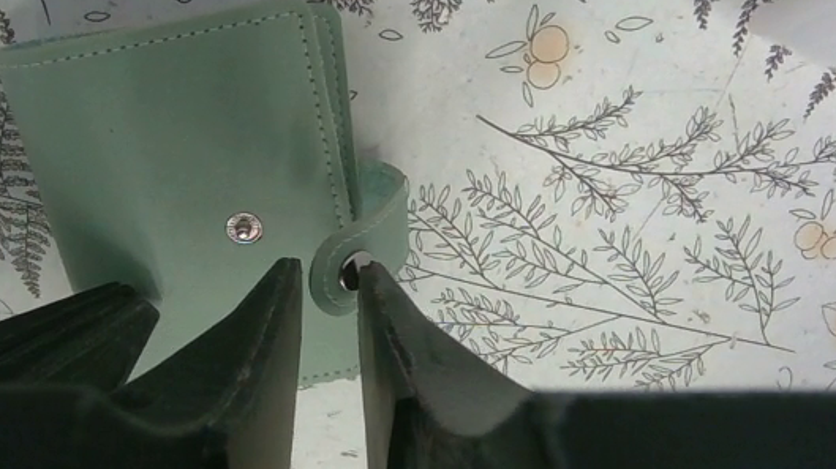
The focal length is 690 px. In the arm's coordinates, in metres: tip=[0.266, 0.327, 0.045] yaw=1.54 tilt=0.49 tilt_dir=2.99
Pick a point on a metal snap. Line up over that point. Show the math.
Metal snap: pixel (244, 223)
Going straight down, the gripper lands at: (325, 251)
Gap right in the image ≈ -0.019 m
Gap up in the image ≈ 0.004 m
Image right, in the arm's axes = (cos(yaw), sin(yaw)) = (cos(1.54), sin(1.54)) = (0.031, 1.000)
Image up, in the arm's axes = (-sin(yaw), cos(yaw)) = (-1.000, 0.031)
Move = gap right × image right + gap up × image up = -0.019 × (0.031, 1.000) + 0.004 × (-1.000, 0.031) = (-0.005, -0.019) m
Target = tip + move = (0.266, 0.327) + (-0.005, -0.019) = (0.261, 0.308) m
Distance to move = √((-0.005)² + (-0.019)²) = 0.01965 m
Lined up already (within 0.02 m)? 0.01965 < 0.02, so yes
